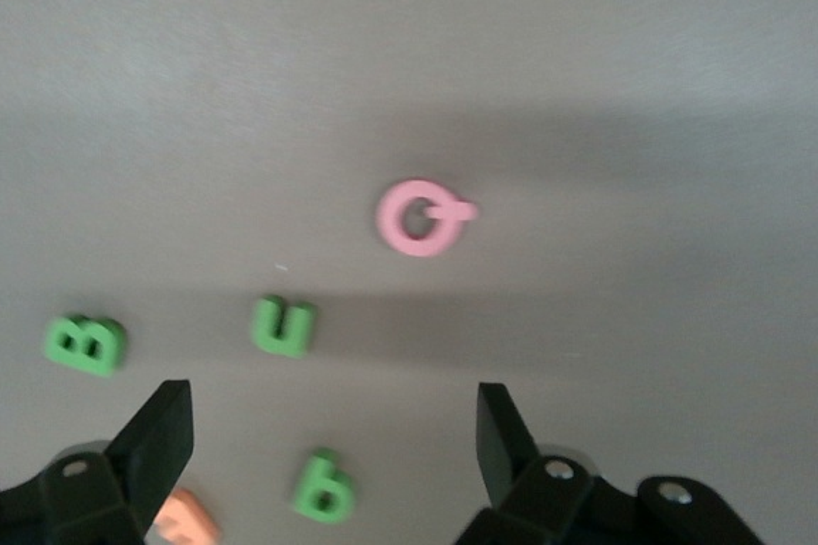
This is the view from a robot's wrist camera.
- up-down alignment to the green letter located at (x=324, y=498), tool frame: Down by 8.5 cm.
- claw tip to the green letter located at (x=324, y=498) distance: 12.6 cm.
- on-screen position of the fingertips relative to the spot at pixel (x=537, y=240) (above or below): Below.
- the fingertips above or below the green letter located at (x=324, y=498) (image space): Above.
